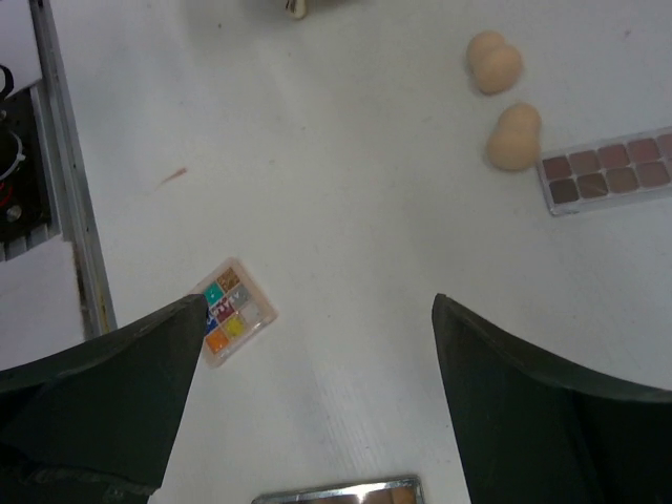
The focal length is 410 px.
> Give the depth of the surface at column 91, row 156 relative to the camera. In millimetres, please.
468 mm
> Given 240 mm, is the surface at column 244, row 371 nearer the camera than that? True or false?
false
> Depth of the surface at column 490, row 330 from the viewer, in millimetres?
107 mm
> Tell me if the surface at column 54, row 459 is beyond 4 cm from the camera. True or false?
true
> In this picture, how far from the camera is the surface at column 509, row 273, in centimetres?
31.8 cm
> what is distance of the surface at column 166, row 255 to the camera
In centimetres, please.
40.5 cm
